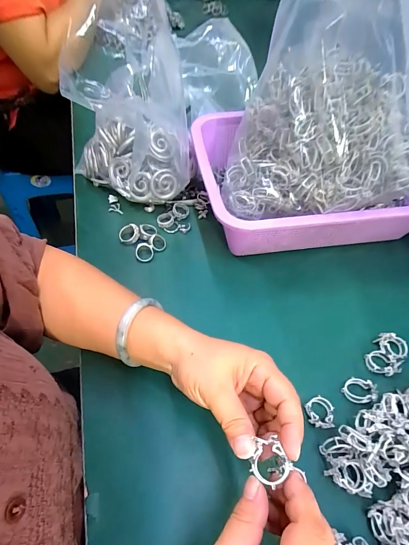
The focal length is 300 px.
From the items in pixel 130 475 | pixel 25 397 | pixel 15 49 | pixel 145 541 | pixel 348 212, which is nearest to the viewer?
pixel 25 397

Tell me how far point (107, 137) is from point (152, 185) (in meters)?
0.093

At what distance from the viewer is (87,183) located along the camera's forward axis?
19.19 inches

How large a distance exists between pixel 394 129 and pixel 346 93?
0.063 meters

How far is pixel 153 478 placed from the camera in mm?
239

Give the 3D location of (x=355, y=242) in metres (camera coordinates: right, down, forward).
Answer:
(0.201, -0.030, 0.441)

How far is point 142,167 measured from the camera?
17.57 inches

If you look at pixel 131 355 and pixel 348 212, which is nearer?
pixel 131 355

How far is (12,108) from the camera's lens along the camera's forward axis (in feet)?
2.443

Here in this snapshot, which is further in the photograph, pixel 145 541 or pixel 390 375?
pixel 390 375

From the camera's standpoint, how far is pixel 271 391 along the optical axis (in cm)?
20.7

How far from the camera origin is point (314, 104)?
363mm

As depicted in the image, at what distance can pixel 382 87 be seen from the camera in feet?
1.255

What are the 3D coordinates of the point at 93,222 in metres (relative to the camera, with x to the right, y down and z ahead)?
(-0.159, -0.062, 0.431)

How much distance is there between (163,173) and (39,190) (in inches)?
27.92

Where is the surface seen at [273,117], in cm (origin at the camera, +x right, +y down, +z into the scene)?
(7.1, -15.9, 37.7)

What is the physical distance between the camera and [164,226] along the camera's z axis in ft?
1.427

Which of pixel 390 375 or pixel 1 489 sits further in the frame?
pixel 390 375

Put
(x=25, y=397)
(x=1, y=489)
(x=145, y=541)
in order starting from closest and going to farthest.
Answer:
1. (x=1, y=489)
2. (x=25, y=397)
3. (x=145, y=541)

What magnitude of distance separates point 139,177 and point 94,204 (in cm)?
8.2

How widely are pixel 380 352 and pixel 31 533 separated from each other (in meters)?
0.357

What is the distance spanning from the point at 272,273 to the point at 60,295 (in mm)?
264

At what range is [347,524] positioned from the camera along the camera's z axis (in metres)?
0.233
